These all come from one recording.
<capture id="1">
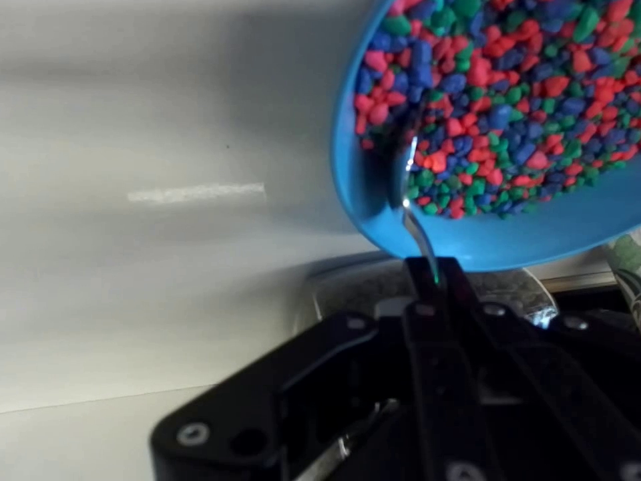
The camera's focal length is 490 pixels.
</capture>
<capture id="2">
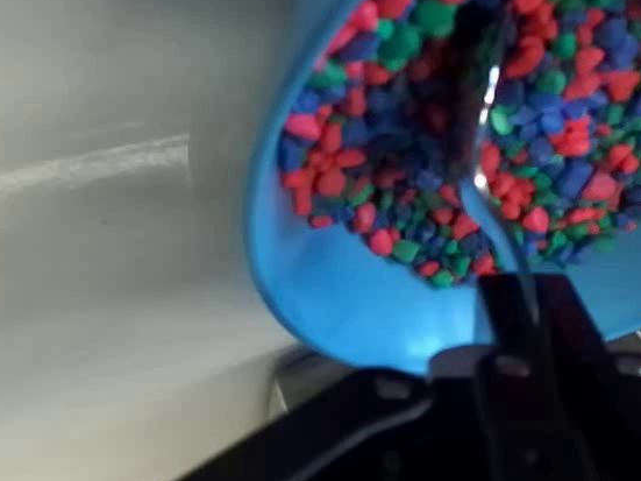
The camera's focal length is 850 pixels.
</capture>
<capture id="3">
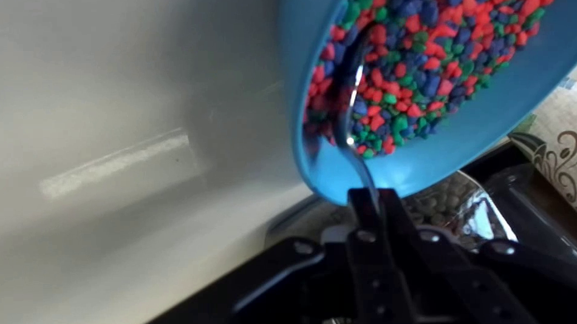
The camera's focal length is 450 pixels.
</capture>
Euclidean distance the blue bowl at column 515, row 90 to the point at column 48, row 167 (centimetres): 23.4
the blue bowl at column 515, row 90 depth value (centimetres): 24.2
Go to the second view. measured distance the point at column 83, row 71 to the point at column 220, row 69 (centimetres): 3.2
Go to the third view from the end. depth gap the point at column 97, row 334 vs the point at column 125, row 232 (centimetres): 7.5
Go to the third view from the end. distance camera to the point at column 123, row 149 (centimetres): 22.1
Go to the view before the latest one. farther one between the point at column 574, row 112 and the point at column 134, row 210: point at column 134, row 210
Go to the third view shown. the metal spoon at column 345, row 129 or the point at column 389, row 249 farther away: metal spoon at column 345, row 129
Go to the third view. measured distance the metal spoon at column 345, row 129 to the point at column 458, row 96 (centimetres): 9.0
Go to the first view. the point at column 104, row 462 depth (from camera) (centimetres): 39.1
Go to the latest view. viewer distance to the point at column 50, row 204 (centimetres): 20.3
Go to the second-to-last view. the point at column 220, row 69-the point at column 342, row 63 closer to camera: point at column 342, row 63
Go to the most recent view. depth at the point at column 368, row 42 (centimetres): 17.7
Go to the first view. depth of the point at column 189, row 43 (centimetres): 18.7
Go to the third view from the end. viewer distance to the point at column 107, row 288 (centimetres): 29.9
